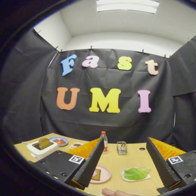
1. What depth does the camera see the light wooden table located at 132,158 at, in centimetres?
45.1 centimetres
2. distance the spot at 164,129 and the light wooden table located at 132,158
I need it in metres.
0.618 metres
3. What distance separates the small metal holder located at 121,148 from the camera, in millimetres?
531 millimetres
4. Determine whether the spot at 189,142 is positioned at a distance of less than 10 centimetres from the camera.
No
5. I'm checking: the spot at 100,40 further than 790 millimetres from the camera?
Yes
